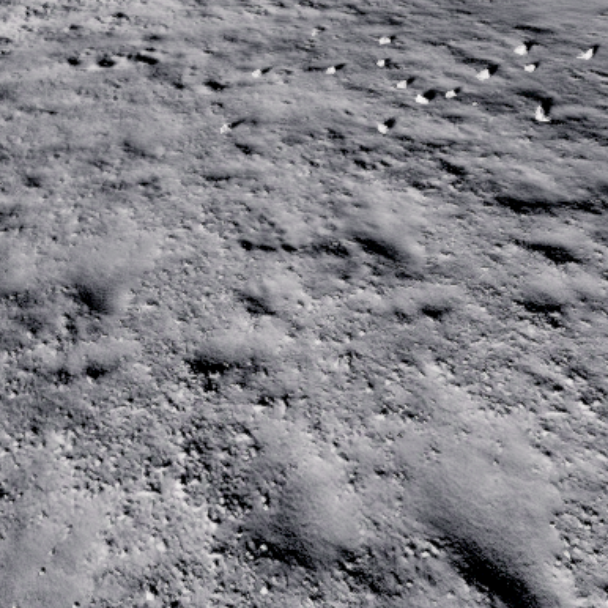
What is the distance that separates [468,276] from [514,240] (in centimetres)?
104

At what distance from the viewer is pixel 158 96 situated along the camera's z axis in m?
11.7

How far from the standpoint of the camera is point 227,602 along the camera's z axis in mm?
4570

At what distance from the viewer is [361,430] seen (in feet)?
17.7

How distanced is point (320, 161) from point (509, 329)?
4.73 m

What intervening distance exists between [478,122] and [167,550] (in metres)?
8.57

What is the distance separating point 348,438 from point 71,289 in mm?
4591

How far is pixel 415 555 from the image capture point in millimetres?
4570

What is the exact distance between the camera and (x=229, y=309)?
6.79m

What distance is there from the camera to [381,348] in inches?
237

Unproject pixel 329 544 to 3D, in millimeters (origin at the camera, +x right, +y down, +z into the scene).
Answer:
(254, 2038, 4735)

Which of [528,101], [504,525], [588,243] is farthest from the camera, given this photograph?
[528,101]

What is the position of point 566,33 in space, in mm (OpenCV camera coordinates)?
(6931, -7104, 11926)

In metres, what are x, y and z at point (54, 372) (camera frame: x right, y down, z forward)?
(-2.96, 0.76, 6.46)

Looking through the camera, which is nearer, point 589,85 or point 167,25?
point 589,85

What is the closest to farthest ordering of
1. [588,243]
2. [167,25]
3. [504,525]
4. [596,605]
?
[596,605] < [504,525] < [588,243] < [167,25]

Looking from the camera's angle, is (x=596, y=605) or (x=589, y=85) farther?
(x=589, y=85)

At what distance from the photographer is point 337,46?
1280 cm

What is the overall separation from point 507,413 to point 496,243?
2.69 meters

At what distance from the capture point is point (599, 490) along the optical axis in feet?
15.3

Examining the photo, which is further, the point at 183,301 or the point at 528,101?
the point at 528,101

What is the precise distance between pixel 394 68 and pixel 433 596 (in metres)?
10.8

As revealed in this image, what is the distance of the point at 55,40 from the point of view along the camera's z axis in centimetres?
1536
